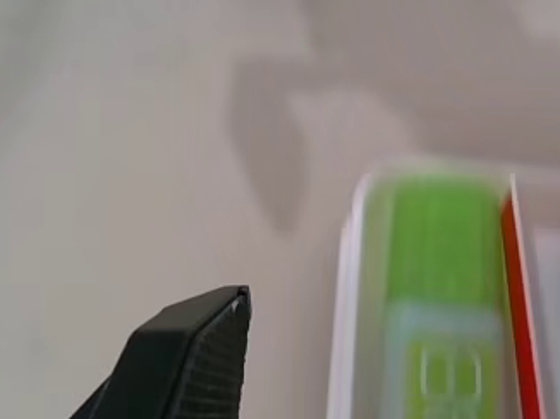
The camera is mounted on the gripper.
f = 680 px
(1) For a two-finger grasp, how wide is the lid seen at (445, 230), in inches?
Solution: 1.0 inches
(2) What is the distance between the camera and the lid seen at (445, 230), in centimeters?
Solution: 15.9 centimeters
